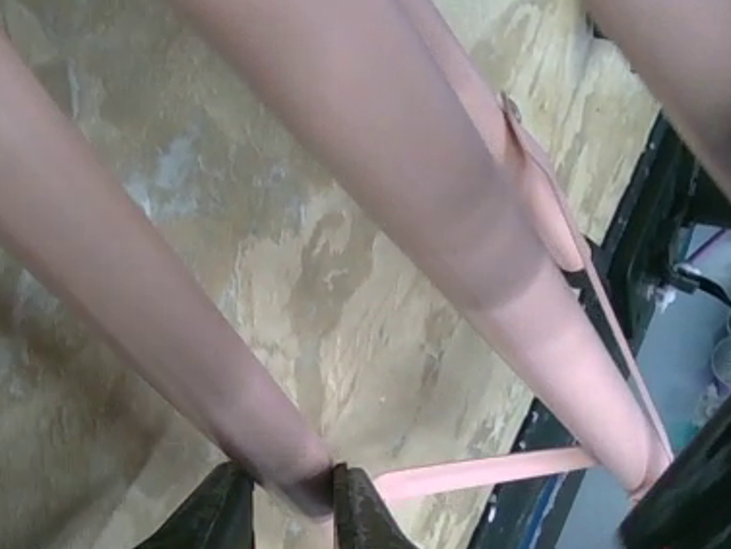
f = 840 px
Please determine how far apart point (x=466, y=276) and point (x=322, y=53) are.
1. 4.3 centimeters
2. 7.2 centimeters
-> 1
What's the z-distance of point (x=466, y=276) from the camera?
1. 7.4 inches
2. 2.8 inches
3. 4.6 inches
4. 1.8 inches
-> 3
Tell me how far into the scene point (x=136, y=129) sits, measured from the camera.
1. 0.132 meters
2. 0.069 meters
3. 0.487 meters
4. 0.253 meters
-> 1
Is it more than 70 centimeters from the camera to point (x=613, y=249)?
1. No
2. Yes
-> 1
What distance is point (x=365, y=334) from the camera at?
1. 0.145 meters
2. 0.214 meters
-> 2
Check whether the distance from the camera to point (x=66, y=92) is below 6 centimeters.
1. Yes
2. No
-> 2
